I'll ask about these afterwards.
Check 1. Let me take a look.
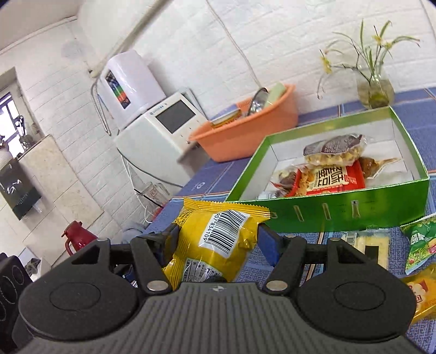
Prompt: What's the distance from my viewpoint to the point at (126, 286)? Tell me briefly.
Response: Looks like 52 mm.

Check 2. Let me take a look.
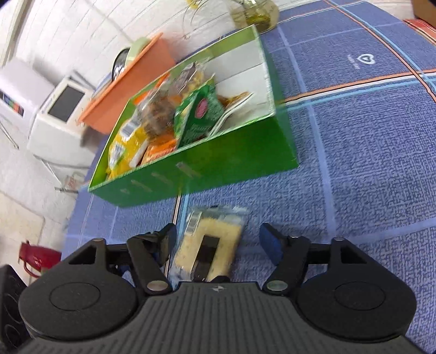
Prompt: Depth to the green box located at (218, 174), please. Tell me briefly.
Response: Approximately 186 mm.

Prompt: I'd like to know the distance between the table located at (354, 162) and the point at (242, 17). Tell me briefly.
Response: It's about 390 mm.

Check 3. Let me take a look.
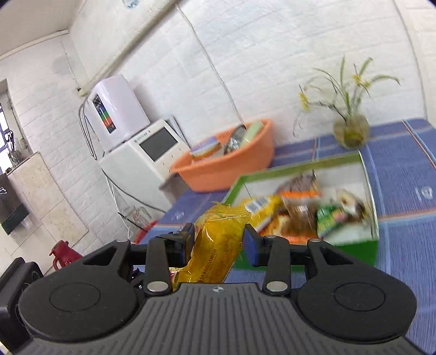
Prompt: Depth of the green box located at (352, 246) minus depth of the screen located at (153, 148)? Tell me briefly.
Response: My estimate is -578 mm.

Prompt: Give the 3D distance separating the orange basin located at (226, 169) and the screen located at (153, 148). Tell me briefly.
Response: Roughly 381 mm in a straight line.

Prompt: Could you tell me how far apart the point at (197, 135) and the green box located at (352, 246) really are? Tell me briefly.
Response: Close to 748 mm.

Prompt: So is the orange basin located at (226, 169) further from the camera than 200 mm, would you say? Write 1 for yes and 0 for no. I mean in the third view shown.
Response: 1

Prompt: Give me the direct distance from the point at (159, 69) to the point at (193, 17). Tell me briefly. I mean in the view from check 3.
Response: It comes to 269 mm.

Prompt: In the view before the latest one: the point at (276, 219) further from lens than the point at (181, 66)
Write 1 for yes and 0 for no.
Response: 0

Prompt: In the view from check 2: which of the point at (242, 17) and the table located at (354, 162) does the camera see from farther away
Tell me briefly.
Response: the point at (242, 17)

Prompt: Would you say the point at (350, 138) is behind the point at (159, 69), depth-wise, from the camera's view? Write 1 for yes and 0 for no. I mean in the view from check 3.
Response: 0

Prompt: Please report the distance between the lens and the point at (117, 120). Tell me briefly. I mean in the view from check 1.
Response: It's 836 mm away.

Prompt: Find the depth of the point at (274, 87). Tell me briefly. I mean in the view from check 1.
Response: Depth: 455 mm.

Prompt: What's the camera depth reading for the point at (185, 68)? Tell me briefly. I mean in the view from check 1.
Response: Looks like 738 mm.

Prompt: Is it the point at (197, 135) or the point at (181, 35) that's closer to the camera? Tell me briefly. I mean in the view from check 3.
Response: That's the point at (181, 35).

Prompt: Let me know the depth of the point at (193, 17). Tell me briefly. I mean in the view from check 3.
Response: Looks like 538 mm.

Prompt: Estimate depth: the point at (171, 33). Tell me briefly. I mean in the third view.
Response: Somewhere near 610 mm.

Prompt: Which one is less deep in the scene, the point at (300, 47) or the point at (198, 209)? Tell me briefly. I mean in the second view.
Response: Going with the point at (198, 209).

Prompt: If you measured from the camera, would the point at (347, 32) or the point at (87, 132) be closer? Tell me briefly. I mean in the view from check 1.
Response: It looks like the point at (347, 32) is nearer.

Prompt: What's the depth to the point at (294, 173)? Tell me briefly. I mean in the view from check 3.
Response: It's roughly 396 mm from the lens.

